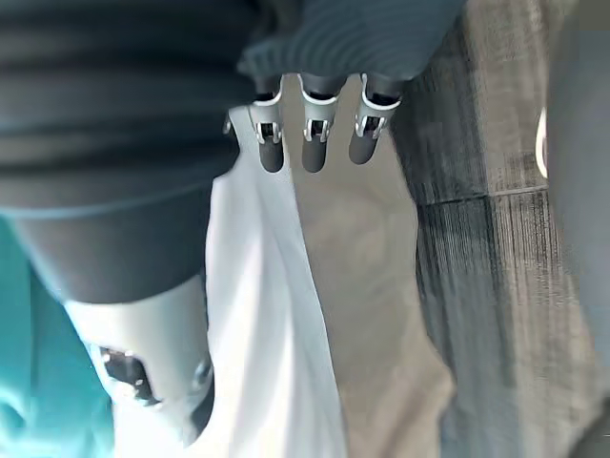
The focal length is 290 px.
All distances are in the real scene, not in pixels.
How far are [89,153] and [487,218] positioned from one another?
0.738 metres

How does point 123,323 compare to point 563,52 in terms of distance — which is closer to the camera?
point 123,323

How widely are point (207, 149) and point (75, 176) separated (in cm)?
2.4

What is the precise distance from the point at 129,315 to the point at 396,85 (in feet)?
0.387

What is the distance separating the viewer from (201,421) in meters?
0.093

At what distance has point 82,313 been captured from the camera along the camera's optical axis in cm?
6.4

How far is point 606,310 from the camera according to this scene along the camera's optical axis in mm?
151

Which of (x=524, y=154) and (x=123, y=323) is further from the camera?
(x=524, y=154)

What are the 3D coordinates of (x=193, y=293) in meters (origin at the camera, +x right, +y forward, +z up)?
(-0.028, 0.077, -0.014)

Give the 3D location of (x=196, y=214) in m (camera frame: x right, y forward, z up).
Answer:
(-0.024, 0.068, 0.006)

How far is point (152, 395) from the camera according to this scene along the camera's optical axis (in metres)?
0.073

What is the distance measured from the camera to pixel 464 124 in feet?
1.940

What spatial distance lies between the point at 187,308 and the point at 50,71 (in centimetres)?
5.4

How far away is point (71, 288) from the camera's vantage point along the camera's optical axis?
6.1cm

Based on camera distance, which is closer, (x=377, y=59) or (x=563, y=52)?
(x=377, y=59)

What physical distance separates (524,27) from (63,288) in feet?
2.473

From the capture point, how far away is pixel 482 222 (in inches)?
25.07

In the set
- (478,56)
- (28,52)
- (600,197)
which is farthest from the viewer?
(478,56)

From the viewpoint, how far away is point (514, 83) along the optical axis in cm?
53.8

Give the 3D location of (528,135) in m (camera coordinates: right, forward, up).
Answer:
(0.447, 0.553, 0.203)

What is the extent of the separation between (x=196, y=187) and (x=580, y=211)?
0.196m

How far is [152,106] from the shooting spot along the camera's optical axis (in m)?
0.049

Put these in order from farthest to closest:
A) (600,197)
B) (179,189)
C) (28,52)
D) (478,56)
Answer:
1. (478,56)
2. (600,197)
3. (179,189)
4. (28,52)
